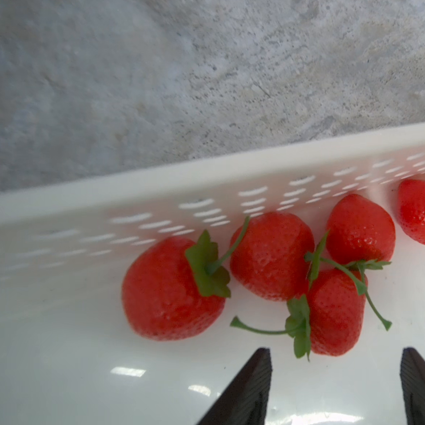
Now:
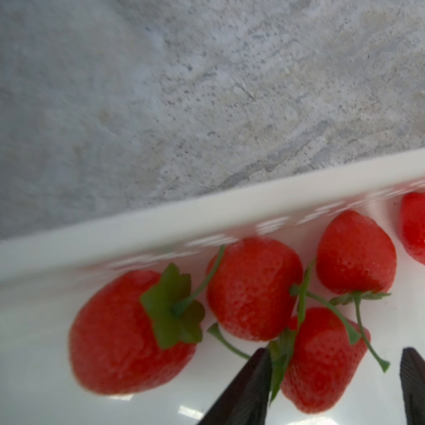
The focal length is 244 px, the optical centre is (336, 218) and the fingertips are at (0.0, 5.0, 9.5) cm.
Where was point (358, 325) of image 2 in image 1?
[364, 287]
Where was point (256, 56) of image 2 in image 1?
[271, 59]
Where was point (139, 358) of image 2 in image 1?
[183, 304]
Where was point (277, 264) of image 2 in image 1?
[295, 231]
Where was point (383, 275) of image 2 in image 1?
[384, 245]
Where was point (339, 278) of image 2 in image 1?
[346, 247]
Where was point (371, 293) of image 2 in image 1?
[373, 262]
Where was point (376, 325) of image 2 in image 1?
[377, 296]
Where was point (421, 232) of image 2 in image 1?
[416, 210]
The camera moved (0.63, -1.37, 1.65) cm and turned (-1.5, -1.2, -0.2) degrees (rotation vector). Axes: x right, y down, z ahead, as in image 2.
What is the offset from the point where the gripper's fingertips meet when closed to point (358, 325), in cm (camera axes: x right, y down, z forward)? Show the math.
Same point in image 1: (364, 287)
Lens distortion: small
With the camera's turn undone = (364, 287) rotated by (1.5, 1.2, 0.2) degrees = (369, 280)
Parallax in y = 280 − 325 = -45 px
Pixels from centre = 280 − 218 = 62 px
Depth = (focal length × move down − pixels from centre × move ahead) / parallax = (244 × (-1.37) − 62 × 1.65) / (-45) = (-334.28 − 102.3) / (-45) = -436.58 / (-45) = 9.7 cm
Right of the camera ≈ 0.9 cm
Down from the camera ≈ 4.0 cm
Offset = (right, down, depth) − fingertips = (0.9, 4.0, 9.7) − (0.0, 5.0, 9.5) = (0.9, -1.0, 0.2) cm
Between the fingers? maybe
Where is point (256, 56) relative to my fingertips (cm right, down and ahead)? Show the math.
Same point in image 1: (271, 59)
Lens distortion: small
With the camera's turn undone = (271, 59) rotated by (1.5, 1.2, 0.2) degrees = (276, 50)
Parallax in x = 276 − 256 = 20 px
Pixels from centre = 276 − 336 = -60 px
Depth = (focal length × move right − pixels from centre × move ahead) / parallax = (244 × 0.63 − (-60) × 1.65) / 20 = (153.72 − (-99)) / 20 = 252.72 / 20 = 12.6 cm
Right of the camera ≈ -4.2 cm
Down from the camera ≈ -7.9 cm
Offset = (right, down, depth) − fingertips = (-4.2, -7.9, 12.6) − (0.0, 5.0, 9.5) = (-4.2, -12.9, 3.1) cm
Between the fingers? no
